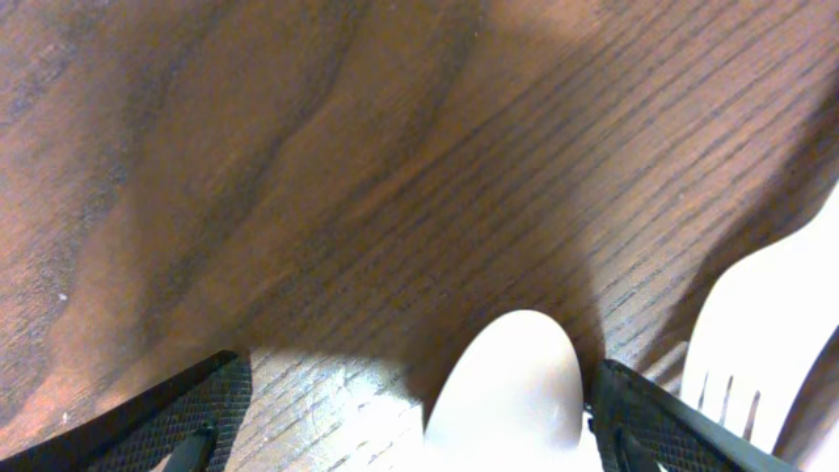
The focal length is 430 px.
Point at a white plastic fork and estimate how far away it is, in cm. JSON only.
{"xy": [767, 321], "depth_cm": 8.9}
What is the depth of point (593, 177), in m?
0.088
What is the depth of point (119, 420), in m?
0.064
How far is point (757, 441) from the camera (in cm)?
9.7
